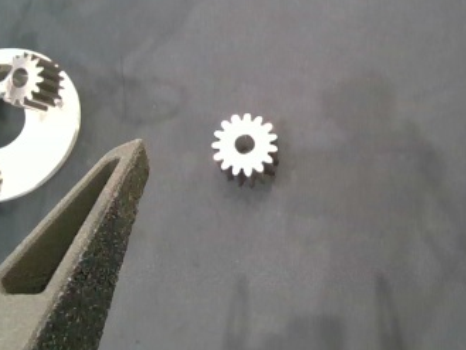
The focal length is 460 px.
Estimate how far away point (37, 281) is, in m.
0.083
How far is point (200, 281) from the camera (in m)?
0.353
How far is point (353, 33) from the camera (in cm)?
40.8
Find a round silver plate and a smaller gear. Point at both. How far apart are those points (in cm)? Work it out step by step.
Round silver plate: pixel (29, 160), depth ≈ 37.7 cm
Smaller gear: pixel (36, 77), depth ≈ 36.4 cm
Offset across the image ≈ 6.7 cm
Depth offset = 37.7 - 36.4 = 1.3 cm
Total distance = √(offset across the image² + depth offset²) = √(6.7² + 1.3²) = 6.8 cm
